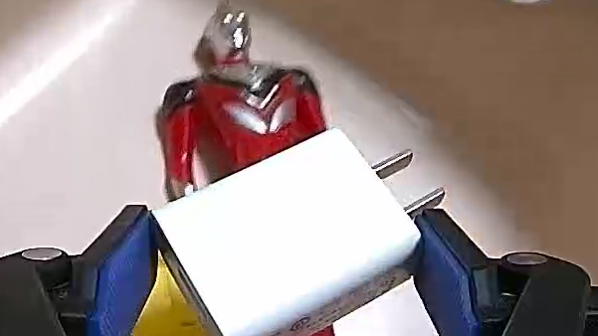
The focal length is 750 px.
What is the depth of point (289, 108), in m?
0.233
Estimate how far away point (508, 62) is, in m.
0.236
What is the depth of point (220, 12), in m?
0.268
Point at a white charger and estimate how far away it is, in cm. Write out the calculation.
Position in the image: (295, 239)
Edges: (187, 298), (387, 188)
Size in pixels = √((387 − 187)² + (298 − 188)²) = 228 px
Physical size ≈ 4.3 cm
Distance = focal length × physical size / size in pixels = 750 × 4.3 / 228 = 14.1 cm
